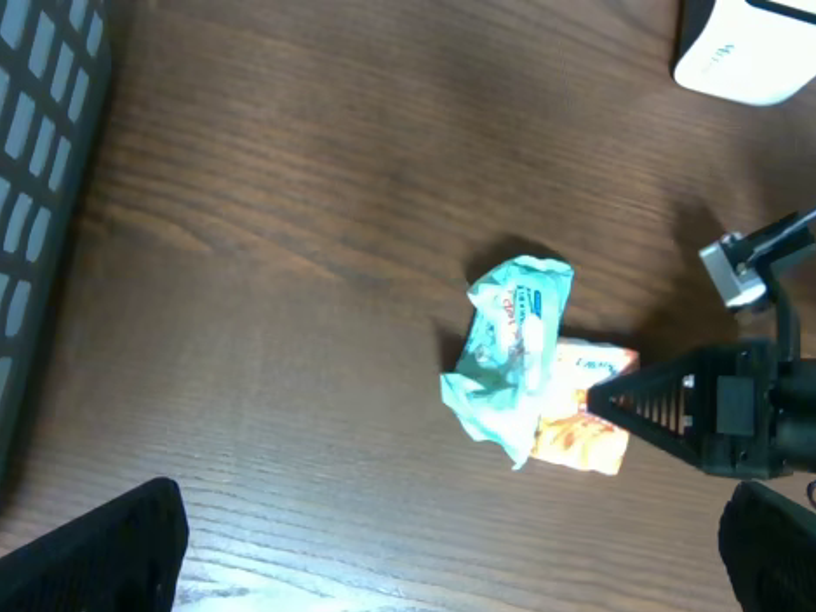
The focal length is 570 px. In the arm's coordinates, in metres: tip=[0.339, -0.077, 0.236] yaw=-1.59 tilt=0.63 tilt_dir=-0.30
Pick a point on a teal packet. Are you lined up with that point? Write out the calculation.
Teal packet: pixel (493, 388)
Going straight down, the gripper lands at: (363, 430)
Error right in the picture ≈ 0.069 m
Error up in the picture ≈ 0.025 m
Picture right, in the arm's axes = (cos(yaw), sin(yaw)) = (cos(-1.59), sin(-1.59)) = (-0.019, -1.000)
Picture up, in the arm's axes = (-sin(yaw), cos(yaw)) = (1.000, -0.019)
Move = error right × picture right + error up × picture up = 0.069 × (-0.019, -1.000) + 0.025 × (1.000, -0.019) = (0.024, -0.069) m
Goal = tip + move = (0.339, -0.077) + (0.024, -0.069) = (0.363, -0.146) m
Distance to move = √(0.024² + (-0.069)²) = 0.073 m
Lined up (within 0.02 m)? 0.073 ≥ 0.02, so no
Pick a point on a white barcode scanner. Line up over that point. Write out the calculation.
White barcode scanner: pixel (755, 44)
Going straight down, the gripper lands at: (363, 430)
Error right in the picture ≈ 0.234 m
Error up in the picture ≈ 0.243 m
Picture right, in the arm's axes = (cos(yaw), sin(yaw)) = (cos(-1.59), sin(-1.59)) = (-0.019, -1.000)
Picture up, in the arm's axes = (-sin(yaw), cos(yaw)) = (1.000, -0.019)
Move = error right × picture right + error up × picture up = 0.234 × (-0.019, -1.000) + 0.243 × (1.000, -0.019) = (0.239, -0.239) m
Goal = tip + move = (0.339, -0.077) + (0.239, -0.239) = (0.578, -0.316) m
Distance to move = √(0.239² + (-0.239)²) = 0.338 m
Lined up before the move (within 0.02 m)? 0.338 ≥ 0.02, so no
